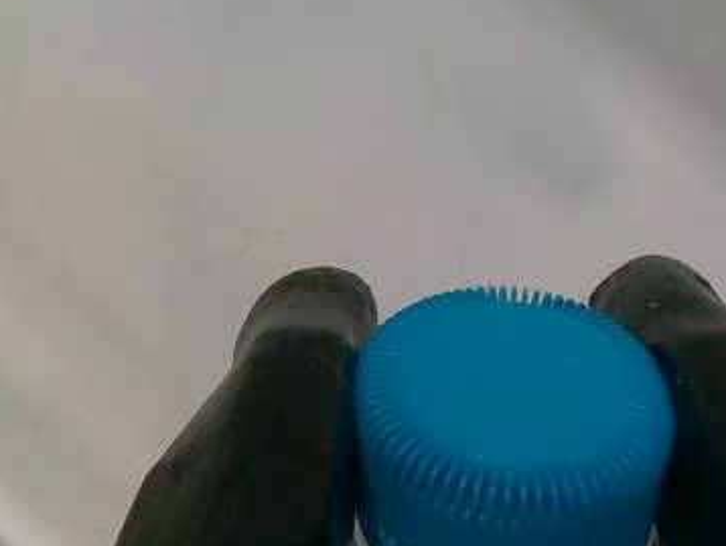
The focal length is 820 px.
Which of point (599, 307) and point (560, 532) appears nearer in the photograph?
point (560, 532)

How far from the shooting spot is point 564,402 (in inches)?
2.75

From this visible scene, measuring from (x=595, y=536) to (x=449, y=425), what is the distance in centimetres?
1.5

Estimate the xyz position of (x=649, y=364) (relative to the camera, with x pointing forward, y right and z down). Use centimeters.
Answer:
(7.3, 2.6, 0.8)

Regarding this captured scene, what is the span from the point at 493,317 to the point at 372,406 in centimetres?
1.6

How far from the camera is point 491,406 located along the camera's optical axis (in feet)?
0.229

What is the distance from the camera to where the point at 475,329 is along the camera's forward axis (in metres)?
0.077

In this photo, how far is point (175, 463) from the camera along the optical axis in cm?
6.7

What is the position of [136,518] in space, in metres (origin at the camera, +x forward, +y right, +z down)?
(0.065, -0.017, 0.019)

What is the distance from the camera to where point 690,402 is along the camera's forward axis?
0.068 m

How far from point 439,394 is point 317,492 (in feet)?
0.047

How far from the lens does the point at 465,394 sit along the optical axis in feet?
0.232

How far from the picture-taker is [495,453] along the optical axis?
0.219 ft

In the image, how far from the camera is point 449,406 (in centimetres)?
7.0

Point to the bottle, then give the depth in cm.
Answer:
[510,461], 6.6 cm
